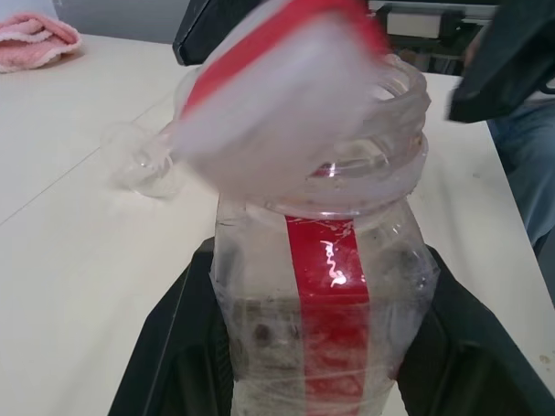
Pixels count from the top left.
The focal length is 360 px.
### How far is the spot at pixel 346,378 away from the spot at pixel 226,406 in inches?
0.9 in

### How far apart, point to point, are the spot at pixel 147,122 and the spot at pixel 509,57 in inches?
15.9 in

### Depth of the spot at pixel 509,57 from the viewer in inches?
2.6 in

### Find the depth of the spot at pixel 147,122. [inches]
16.3 in

